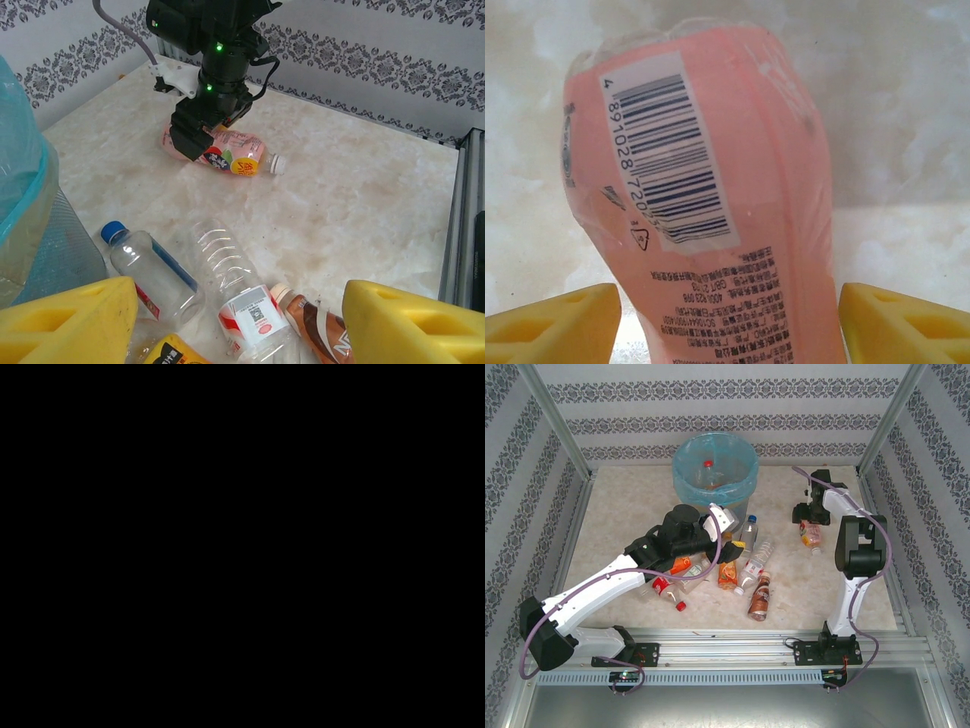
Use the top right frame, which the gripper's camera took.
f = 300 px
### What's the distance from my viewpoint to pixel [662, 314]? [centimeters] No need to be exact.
Roughly 7 cm

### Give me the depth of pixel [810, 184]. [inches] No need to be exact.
Roughly 3 in

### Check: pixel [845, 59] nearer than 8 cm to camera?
No

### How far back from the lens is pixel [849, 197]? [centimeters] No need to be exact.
Roughly 12 cm

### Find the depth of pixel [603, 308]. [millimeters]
Roughly 83 mm

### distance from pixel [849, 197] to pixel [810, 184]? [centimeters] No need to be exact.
Roughly 6 cm

